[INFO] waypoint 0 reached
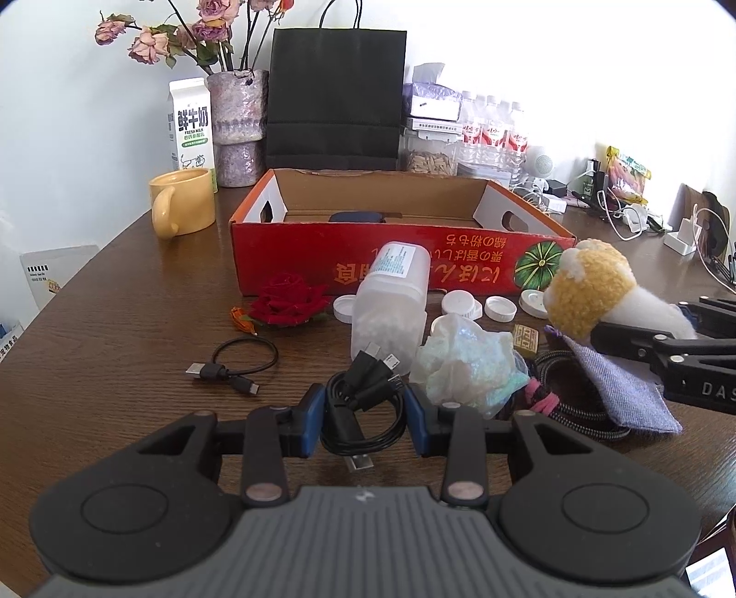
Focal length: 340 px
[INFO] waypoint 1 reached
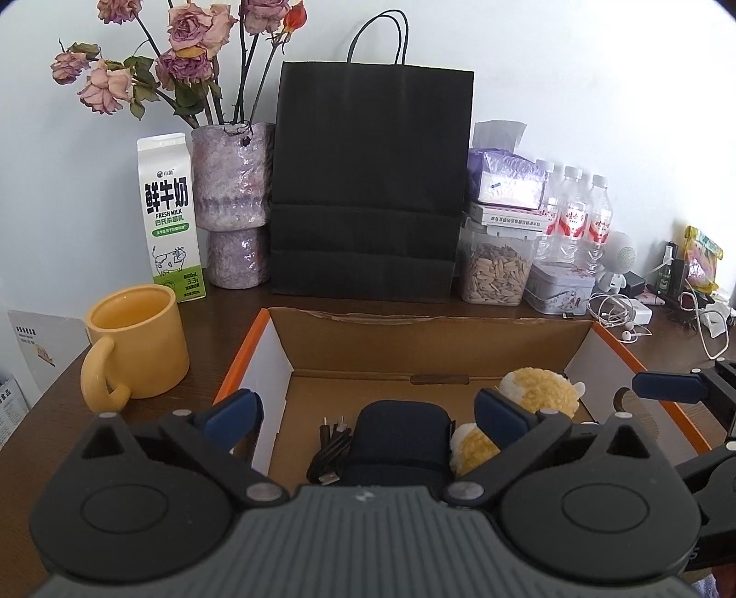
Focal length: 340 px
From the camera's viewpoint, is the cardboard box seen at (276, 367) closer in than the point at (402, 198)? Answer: Yes.
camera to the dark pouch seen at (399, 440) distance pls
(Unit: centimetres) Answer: About 21.3 cm from the camera.
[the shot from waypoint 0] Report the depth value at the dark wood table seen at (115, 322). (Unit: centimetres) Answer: About 25.4 cm.
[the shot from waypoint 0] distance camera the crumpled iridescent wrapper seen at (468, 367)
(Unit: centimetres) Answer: Roughly 16.1 cm from the viewpoint.
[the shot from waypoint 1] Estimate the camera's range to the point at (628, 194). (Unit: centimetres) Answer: About 50.5 cm.
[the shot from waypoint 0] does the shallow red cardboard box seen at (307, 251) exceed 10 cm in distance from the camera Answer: Yes.
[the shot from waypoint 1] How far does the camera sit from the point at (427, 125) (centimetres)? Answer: Roughly 38.2 cm.
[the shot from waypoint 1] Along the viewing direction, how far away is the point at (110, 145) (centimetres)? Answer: I'd say 46.4 cm.
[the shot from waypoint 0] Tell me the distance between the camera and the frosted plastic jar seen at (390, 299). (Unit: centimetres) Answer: 19.7 cm or so.
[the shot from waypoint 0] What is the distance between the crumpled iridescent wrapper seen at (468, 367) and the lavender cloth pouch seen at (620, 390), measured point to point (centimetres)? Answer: Somewhere around 13.3 cm.
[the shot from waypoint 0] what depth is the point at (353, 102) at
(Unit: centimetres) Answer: About 55.1 cm from the camera.
